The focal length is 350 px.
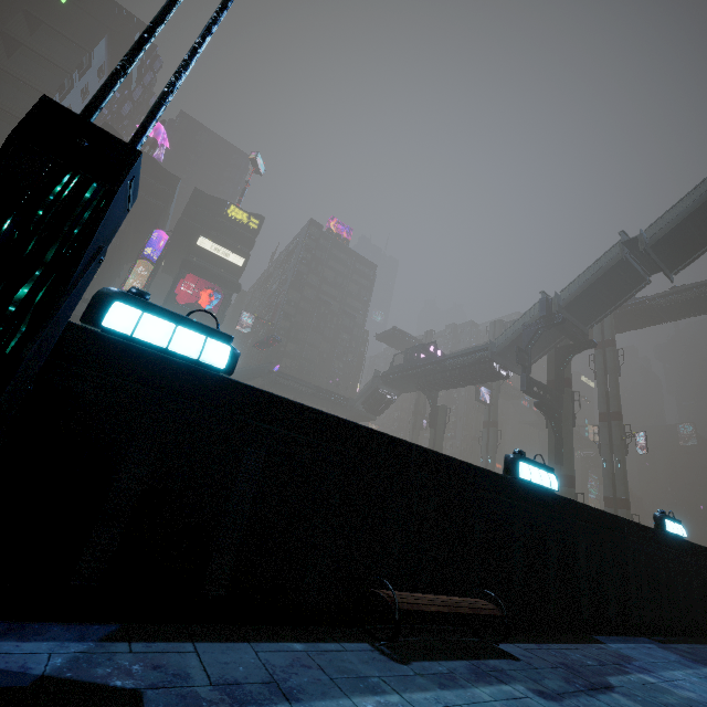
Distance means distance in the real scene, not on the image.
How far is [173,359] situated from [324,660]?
276 cm

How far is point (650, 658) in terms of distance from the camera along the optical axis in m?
4.99

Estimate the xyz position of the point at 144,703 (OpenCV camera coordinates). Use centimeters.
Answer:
(-106, 177, 179)

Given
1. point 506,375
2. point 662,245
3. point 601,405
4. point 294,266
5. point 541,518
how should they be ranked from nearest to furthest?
1. point 541,518
2. point 662,245
3. point 506,375
4. point 601,405
5. point 294,266

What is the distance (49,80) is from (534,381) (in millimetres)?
80631

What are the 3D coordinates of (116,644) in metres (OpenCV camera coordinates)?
(-1.52, 1.87, 2.27)

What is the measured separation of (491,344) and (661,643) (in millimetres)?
30757

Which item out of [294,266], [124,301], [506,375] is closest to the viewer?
[124,301]

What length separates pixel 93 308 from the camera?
3008 mm

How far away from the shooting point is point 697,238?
26.9 m

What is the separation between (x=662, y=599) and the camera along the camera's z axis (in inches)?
283

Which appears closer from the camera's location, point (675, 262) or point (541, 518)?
point (541, 518)

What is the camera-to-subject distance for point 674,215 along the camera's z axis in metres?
26.3

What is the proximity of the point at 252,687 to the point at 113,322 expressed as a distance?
2.84 meters

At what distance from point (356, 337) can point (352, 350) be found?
10.5 ft

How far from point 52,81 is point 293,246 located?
43698 mm

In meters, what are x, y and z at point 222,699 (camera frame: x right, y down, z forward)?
(-0.73, 1.92, 1.96)

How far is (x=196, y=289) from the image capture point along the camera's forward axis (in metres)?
53.3

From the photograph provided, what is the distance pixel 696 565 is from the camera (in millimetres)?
8531

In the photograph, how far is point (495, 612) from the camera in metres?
3.83

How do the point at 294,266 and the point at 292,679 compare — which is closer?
the point at 292,679

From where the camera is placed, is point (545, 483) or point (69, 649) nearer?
point (69, 649)

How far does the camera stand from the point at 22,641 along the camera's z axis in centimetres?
208
